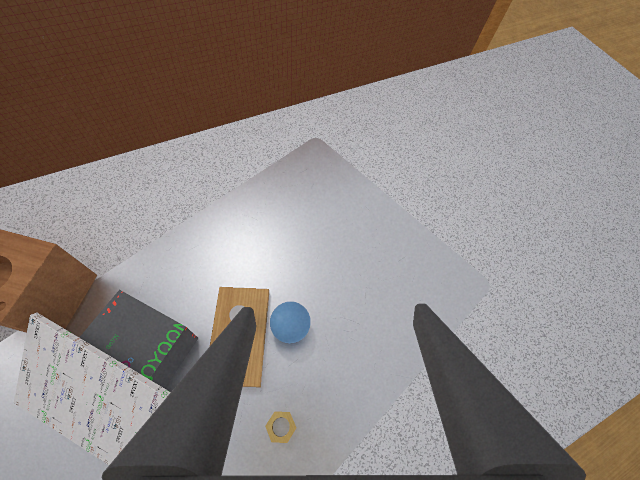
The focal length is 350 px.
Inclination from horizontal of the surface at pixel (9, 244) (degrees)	0 degrees
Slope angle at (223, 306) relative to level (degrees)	0 degrees
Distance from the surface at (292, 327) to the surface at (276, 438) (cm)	10.1 cm
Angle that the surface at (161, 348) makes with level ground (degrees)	0 degrees
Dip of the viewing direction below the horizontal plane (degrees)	62 degrees
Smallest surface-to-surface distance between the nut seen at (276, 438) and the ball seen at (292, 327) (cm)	6.3 cm
